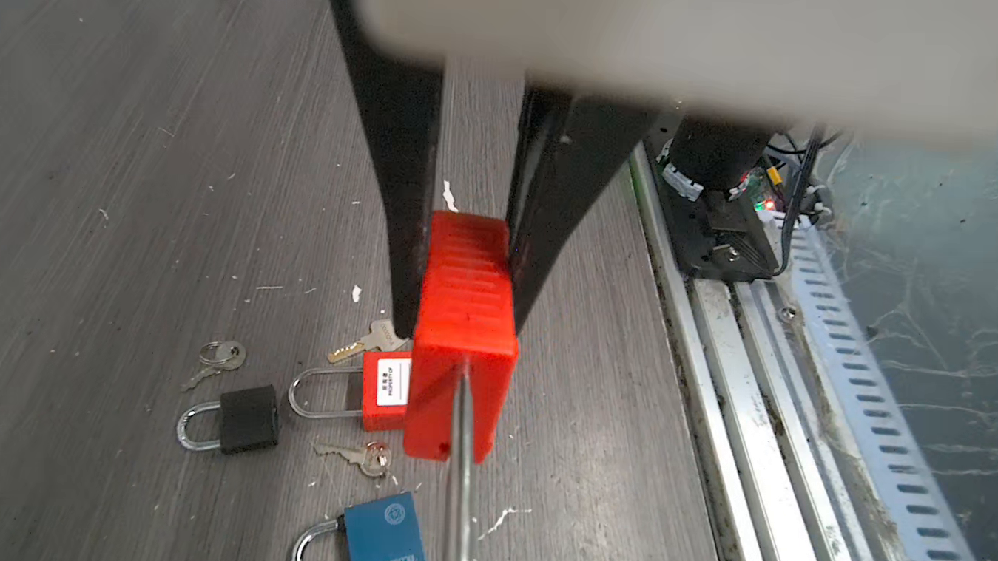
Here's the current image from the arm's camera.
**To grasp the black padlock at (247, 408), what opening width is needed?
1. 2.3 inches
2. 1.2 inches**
2

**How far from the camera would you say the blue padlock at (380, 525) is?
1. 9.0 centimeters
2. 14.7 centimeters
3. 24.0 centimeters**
3

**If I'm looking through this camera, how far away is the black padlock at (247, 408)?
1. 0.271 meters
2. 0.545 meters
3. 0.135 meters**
1

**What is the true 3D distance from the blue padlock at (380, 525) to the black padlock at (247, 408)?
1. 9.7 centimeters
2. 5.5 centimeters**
1

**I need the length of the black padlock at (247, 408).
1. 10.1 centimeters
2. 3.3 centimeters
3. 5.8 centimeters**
3

